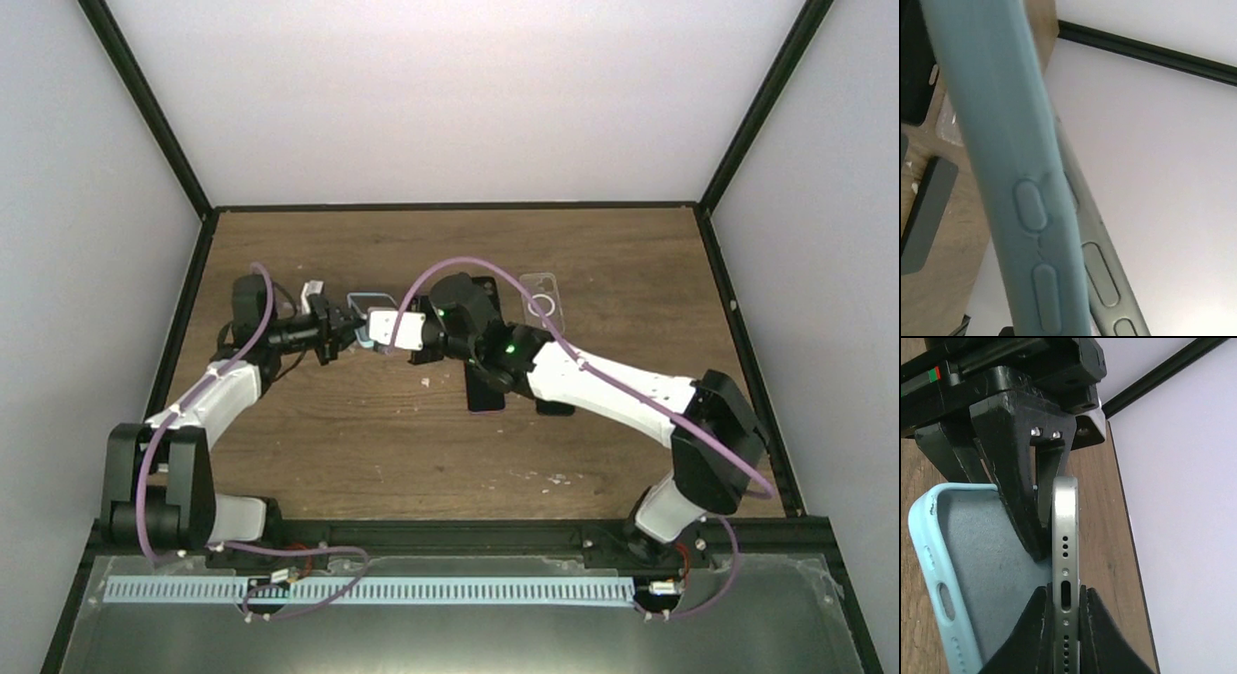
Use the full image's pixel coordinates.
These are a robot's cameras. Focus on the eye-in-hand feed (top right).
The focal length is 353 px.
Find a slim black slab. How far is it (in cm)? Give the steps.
Location: (924, 216)
Endpoints: (904, 274), (945, 160)
Size in pixels = sqrt((945 - 904)^2 + (274 - 160)^2) = 121 px
True size: about 14.6 cm
Distance from the camera = focal length * true size / size in pixels = 353 * 14.6 / 121 = 42.6 cm
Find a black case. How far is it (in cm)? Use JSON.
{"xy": [909, 63], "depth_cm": 30.0}
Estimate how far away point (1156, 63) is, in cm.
80.9
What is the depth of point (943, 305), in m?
0.632
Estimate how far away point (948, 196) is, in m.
0.461
